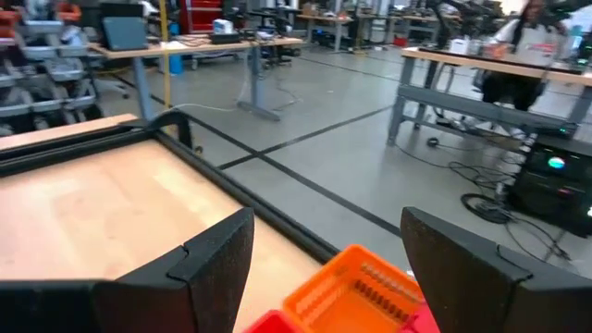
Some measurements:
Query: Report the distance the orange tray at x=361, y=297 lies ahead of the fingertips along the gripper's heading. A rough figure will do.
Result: That'd be 6 inches.
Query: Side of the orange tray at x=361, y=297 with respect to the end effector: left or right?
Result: Going by the photo, right.
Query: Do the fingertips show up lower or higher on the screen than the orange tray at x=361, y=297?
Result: The fingertips are higher in the photo.
